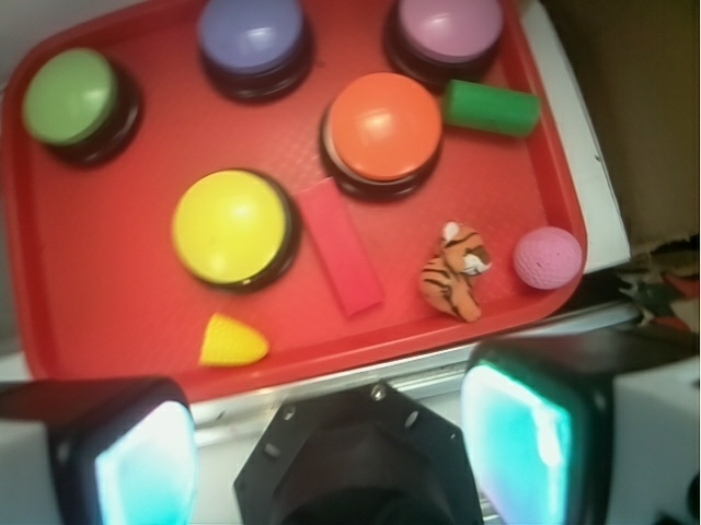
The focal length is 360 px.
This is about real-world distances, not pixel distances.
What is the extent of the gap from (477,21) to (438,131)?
8.1cm

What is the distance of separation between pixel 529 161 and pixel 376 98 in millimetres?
127

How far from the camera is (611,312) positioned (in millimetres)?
242

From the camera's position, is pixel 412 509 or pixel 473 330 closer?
pixel 412 509

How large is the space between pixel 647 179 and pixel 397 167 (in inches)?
7.46

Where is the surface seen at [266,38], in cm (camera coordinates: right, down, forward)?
(-4.4, -15.2, 23.2)

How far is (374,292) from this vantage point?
0.799 ft

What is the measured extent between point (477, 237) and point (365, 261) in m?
0.073

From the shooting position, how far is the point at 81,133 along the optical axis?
238mm

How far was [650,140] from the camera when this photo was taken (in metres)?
0.232

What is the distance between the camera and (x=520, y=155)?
0.263 metres

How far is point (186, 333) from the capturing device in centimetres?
25.5

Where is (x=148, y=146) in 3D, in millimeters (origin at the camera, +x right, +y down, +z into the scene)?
(-138, -91, 264)

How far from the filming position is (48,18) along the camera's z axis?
266 millimetres

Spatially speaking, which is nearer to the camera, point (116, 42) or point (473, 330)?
point (473, 330)

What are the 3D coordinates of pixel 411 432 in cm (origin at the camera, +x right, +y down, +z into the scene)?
(5.0, 10.5, 22.7)

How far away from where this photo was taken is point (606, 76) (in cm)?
24.8

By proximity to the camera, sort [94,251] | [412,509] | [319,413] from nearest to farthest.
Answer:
[412,509] → [319,413] → [94,251]

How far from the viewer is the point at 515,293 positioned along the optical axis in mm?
256

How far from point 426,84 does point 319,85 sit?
0.078 meters

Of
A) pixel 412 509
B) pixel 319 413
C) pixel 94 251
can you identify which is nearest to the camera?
pixel 412 509

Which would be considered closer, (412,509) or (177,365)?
(412,509)

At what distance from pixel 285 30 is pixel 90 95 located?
0.142 metres
